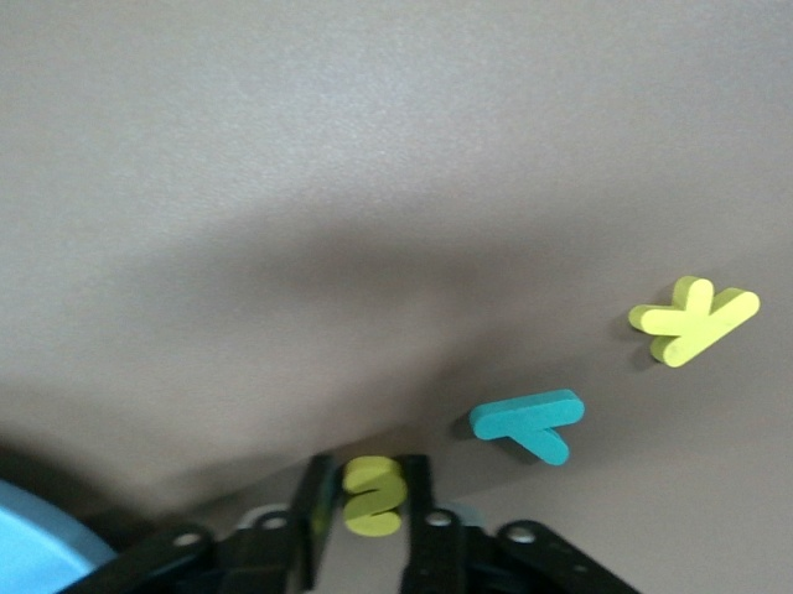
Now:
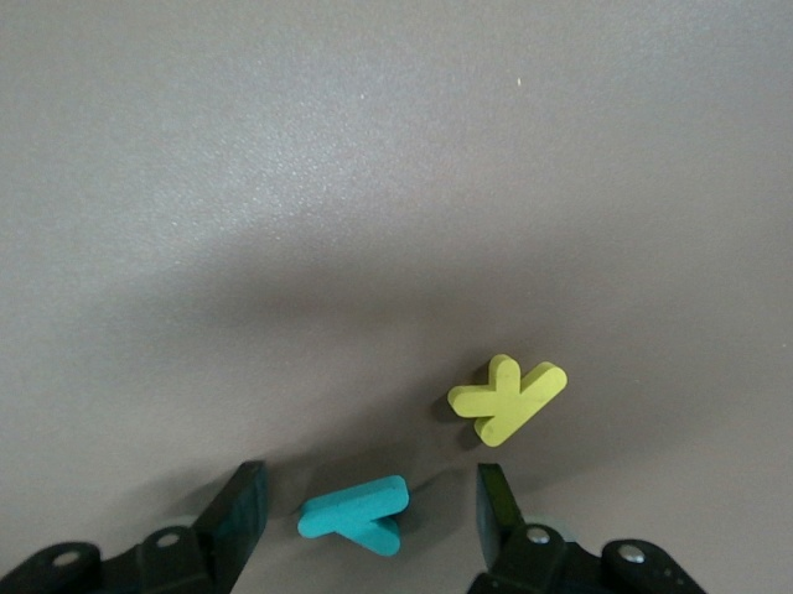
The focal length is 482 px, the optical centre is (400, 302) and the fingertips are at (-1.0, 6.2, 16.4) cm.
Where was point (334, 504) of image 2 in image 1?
[508, 410]
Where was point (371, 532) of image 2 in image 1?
[542, 440]
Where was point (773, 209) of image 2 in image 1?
out of view
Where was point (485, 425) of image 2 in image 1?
[668, 344]
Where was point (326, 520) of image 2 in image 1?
[500, 424]
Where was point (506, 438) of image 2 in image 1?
[688, 360]
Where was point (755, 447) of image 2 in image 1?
out of view
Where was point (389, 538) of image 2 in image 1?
[559, 448]
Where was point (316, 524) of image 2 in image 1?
[491, 427]
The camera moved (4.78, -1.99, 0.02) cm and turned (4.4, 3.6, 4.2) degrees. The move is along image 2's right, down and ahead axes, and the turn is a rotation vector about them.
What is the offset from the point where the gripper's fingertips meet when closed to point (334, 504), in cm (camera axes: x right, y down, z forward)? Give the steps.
Match in image 1: (508, 410)
Lens distortion: small
Without the rotation = (508, 410) rotated by (-4.4, -3.6, -4.2) degrees = (487, 441)
Parallax in x = 487 - 334 = 153 px
Pixels from centre = 487 - 400 = 87 px
Depth = (focal length × move right - pixels from centre × move ahead) / parallax = (482 × 4.78 - 87 × 0.02) / 153 = (2303.96 - 1.74) / 153 = 2302.22 / 153 = 15.0 cm
Right of the camera = (x - centre x) × depth / focal length = (334 - 400) × 15.0 / 482 = -2.1 cm
Down from the camera = (y - centre y) × depth / focal length = (504 - 302) × 15.0 / 482 = 6.3 cm
Offset = (right, down, depth) - fingertips = (-2.1, 6.3, 15.0) - (-1.0, 6.2, 16.4) = (-1.1, 0.1, -1.4) cm
Between the fingers? yes
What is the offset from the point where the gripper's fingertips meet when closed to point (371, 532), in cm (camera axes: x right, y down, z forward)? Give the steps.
Match in image 1: (542, 440)
Lens distortion: small
Without the rotation = (542, 440) rotated by (-4.4, -3.6, -4.2) degrees = (524, 468)
Parallax in x = 524 - 371 = 153 px
Pixels from centre = 524 - 400 = 124 px
Depth = (focal length × move right - pixels from centre × move ahead) / parallax = (482 × 4.78 - 124 × 0.02) / 153 = (2303.96 - 2.48) / 153 = 2301.48 / 153 = 15.0 cm
Right of the camera = (x - centre x) × depth / focal length = (371 - 400) × 15.0 / 482 = -0.9 cm
Down from the camera = (y - centre y) × depth / focal length = (532 - 302) × 15.0 / 482 = 7.2 cm
Offset = (right, down, depth) - fingertips = (-0.9, 7.2, 15.0) - (-1.0, 6.2, 16.4) = (0.1, 1.0, -1.4) cm
Between the fingers? yes
